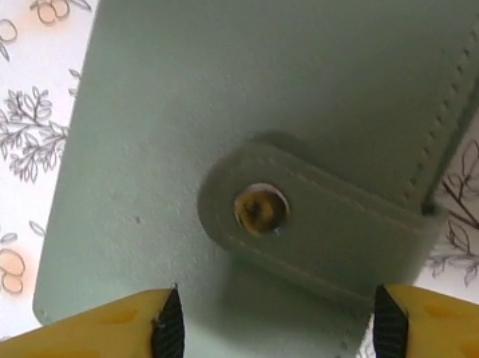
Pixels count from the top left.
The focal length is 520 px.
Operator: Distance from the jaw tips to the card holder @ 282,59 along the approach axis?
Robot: Something like 0.7 in.
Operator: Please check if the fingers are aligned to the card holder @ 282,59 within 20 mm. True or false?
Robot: False
